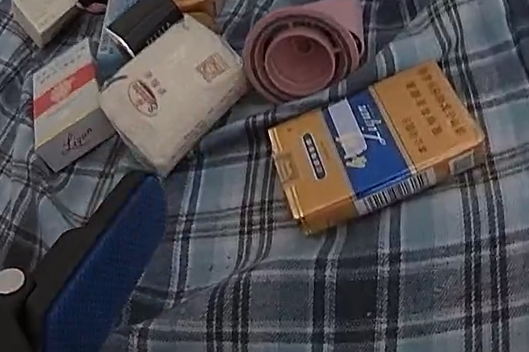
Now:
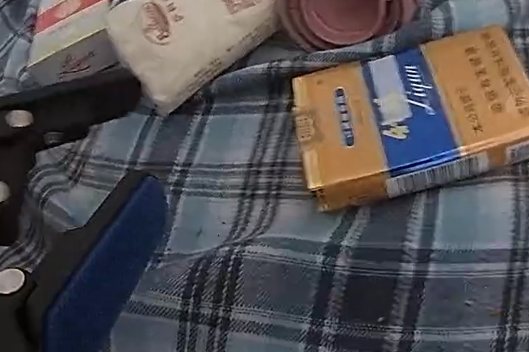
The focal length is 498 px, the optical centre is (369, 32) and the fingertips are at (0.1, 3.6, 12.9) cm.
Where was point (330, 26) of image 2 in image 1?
[292, 80]
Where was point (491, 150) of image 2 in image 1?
[436, 165]
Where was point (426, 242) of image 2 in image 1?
[395, 247]
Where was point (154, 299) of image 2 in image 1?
[183, 326]
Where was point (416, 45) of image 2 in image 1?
[365, 87]
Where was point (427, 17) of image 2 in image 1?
[372, 60]
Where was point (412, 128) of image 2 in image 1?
[369, 157]
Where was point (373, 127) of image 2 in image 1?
[338, 161]
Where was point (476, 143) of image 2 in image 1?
[423, 161]
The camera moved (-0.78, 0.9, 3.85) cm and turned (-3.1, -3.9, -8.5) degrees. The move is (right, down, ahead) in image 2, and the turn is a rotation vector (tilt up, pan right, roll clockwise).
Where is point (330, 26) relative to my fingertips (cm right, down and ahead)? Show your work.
Match in image 1: (292, 80)
Lens distortion: too large to triangulate
Depth ~ 21.5 cm
Right of the camera = (x - centre x) * depth / focal length = (330 - 369) * 21.5 / 498 = -1.7 cm
Down from the camera = (y - centre y) * depth / focal length = (26 - 32) * 21.5 / 498 = -0.3 cm
From the fingertips = (right, down, depth) - fingertips = (-1.7, -0.3, 21.5) - (0.1, 3.6, 12.9) = (-1.8, -3.9, 8.6) cm
Between the fingers? no
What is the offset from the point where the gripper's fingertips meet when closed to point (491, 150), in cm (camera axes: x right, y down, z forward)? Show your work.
Match in image 1: (436, 165)
Lens distortion: too large to triangulate
Depth ~ 16.2 cm
Right of the camera ~ 4.1 cm
Down from the camera ~ 4.0 cm
From the fingertips = (right, down, depth) - fingertips = (4.1, 4.0, 16.2) - (0.1, 3.6, 12.9) = (4.0, 0.4, 3.3) cm
Between the fingers? no
